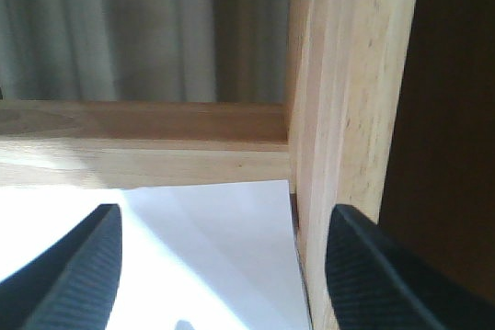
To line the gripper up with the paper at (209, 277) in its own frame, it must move 10.3 cm down.
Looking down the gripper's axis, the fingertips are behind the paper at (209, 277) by 10.9 cm.
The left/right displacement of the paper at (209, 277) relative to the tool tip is 0.9 cm left.
